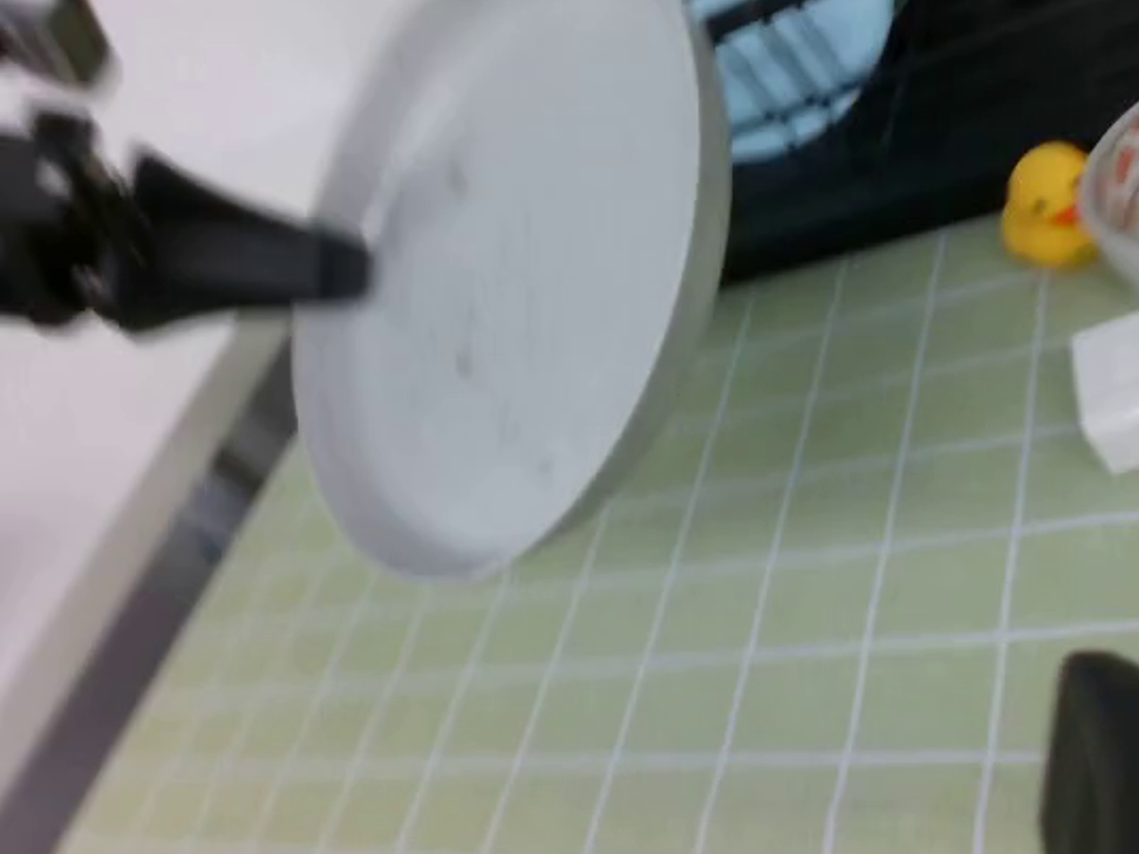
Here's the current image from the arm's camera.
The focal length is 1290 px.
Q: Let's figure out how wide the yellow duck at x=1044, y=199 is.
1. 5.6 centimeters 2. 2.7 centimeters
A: 2
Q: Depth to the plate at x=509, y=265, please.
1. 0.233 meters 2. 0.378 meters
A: 2
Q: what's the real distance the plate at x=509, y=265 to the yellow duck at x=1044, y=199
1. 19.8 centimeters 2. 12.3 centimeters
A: 1
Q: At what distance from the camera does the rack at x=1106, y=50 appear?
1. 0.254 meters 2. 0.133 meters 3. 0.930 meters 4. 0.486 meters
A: 4
